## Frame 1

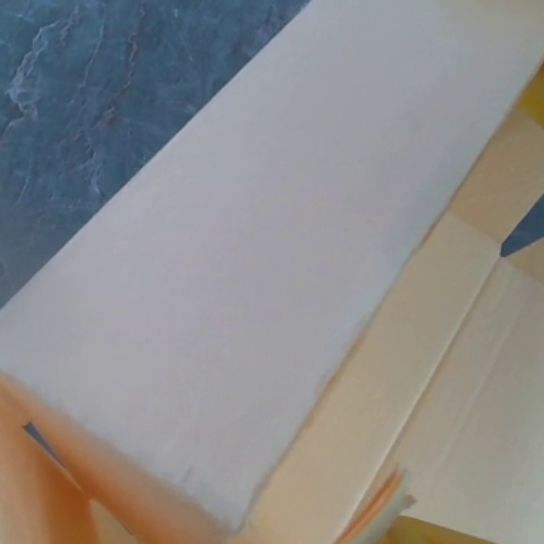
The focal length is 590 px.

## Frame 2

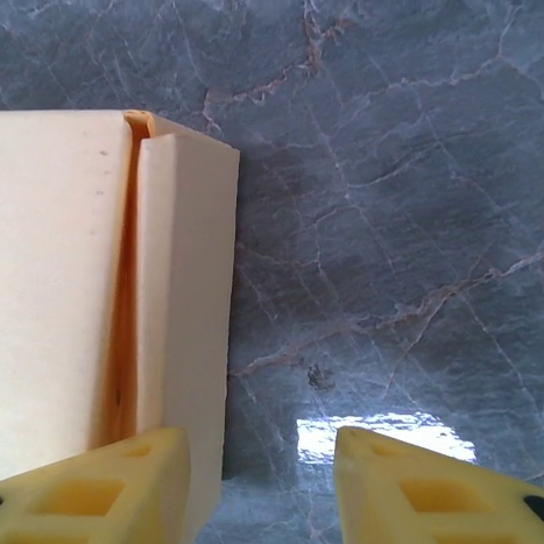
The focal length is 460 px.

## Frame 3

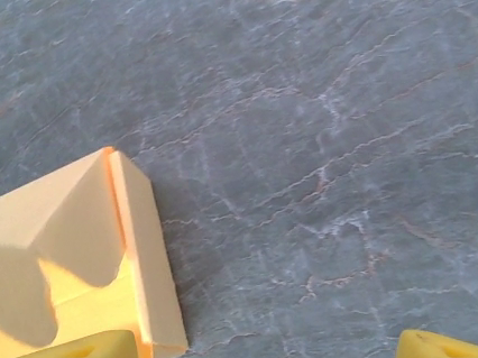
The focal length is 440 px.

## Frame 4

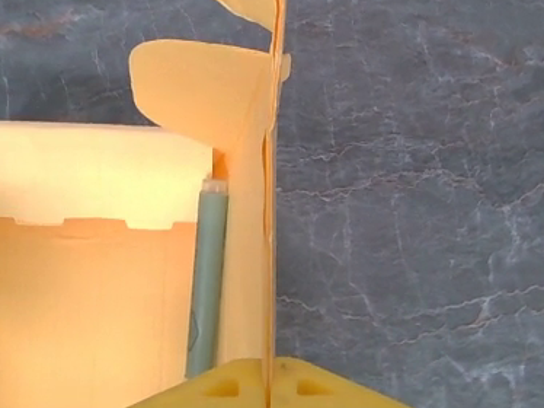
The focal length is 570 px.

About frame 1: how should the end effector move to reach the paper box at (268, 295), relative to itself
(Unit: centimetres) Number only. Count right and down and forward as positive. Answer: (0.5, -4.7, -0.9)
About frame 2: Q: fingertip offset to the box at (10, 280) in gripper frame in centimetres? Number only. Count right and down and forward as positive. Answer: (-5.0, -3.2, 1.3)
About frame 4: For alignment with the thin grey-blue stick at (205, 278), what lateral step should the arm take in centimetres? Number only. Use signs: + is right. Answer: -2.7
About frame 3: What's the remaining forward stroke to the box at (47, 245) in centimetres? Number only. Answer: 5.9
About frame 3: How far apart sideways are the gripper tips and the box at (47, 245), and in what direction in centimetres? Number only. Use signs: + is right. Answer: -7.6
